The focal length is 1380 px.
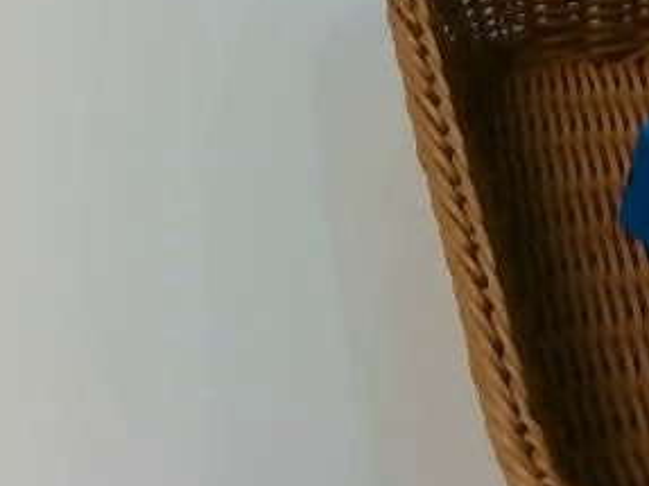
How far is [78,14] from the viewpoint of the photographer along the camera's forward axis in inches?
25.10

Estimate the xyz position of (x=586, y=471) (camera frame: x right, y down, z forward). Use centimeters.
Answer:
(8.6, 7.5, 45.3)

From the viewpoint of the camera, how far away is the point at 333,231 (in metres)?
0.541

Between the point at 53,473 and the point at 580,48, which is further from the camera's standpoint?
the point at 580,48

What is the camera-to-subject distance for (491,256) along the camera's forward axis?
444mm

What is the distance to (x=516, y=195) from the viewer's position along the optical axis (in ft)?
1.774

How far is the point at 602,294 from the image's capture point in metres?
0.505

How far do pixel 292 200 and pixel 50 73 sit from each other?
132 millimetres

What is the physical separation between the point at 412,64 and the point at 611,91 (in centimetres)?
11.3

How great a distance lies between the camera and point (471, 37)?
0.587 metres

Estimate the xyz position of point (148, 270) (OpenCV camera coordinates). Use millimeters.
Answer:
(-67, 10, 530)

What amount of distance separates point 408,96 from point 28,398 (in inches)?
6.83

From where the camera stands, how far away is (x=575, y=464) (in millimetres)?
454

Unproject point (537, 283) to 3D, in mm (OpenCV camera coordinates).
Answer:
(78, 15, 509)

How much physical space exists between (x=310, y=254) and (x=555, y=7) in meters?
0.155

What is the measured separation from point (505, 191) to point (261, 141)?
106 mm

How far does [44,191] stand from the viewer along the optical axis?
0.560m

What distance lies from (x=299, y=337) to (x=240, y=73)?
5.98 inches

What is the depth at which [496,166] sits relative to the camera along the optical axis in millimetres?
553

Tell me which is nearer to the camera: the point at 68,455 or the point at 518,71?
the point at 68,455

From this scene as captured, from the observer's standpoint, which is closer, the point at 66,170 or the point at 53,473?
the point at 53,473
